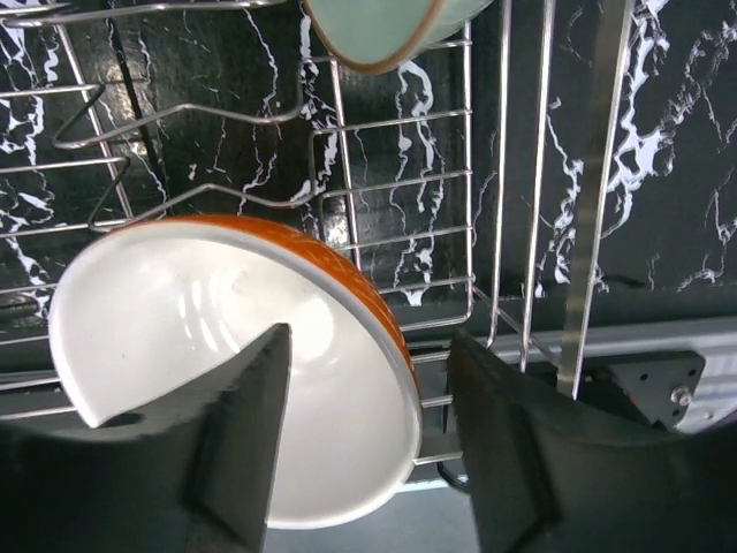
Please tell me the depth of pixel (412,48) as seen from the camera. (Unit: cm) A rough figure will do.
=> 12 cm
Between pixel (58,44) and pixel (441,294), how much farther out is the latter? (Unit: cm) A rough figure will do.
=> 9 cm
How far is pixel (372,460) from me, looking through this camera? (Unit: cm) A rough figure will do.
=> 15 cm
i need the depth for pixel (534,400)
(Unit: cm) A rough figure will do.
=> 9 cm
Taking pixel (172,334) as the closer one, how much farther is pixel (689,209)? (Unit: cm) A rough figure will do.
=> 12 cm
